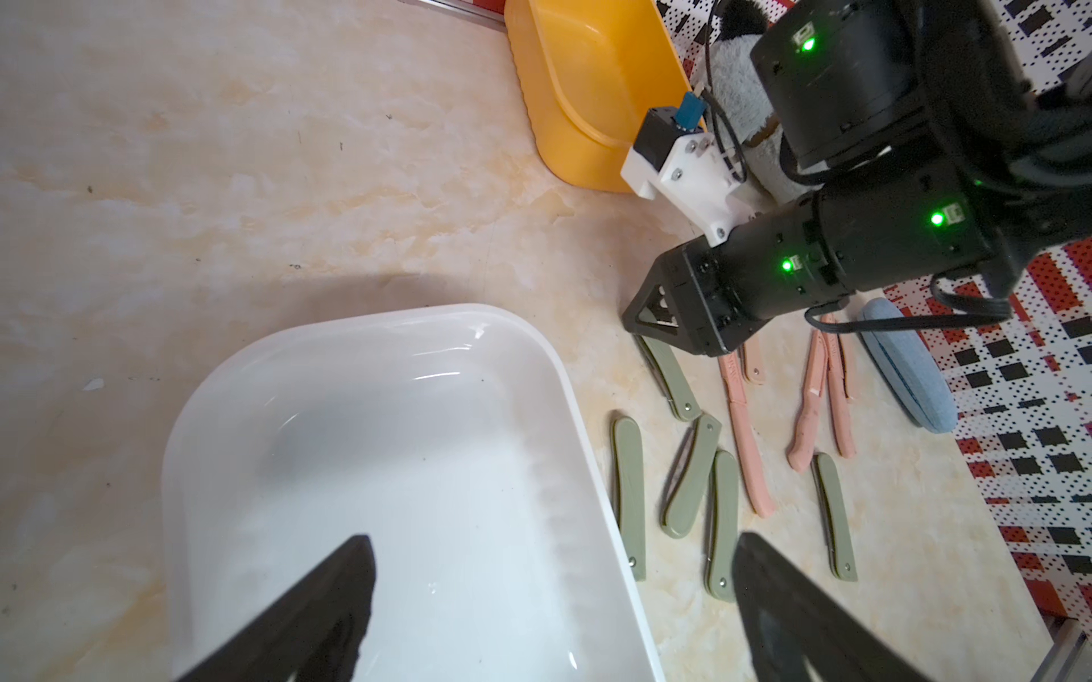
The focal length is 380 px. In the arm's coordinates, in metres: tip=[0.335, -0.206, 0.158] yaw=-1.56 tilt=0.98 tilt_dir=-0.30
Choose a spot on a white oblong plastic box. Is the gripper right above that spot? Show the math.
White oblong plastic box: pixel (400, 427)
Going straight down, the gripper lands at: (441, 541)
Error right in the image ≈ -0.030 m
Error up in the image ≈ 0.056 m
Image right, in the arm's axes = (cos(yaw), sin(yaw)) = (cos(-1.56), sin(-1.56)) = (0.011, -1.000)
Image up, in the arm's axes = (-sin(yaw), cos(yaw)) = (1.000, 0.011)
Move = error right × image right + error up × image up = -0.030 × (0.011, -1.000) + 0.056 × (1.000, 0.011) = (0.056, 0.031) m
Target = tip + move = (0.335, -0.206) + (0.056, 0.031) = (0.391, -0.175) m
Distance to move = √(0.056² + 0.031²) = 0.064 m
Lined up (within 0.02 m)? 0.064 ≥ 0.02, so no
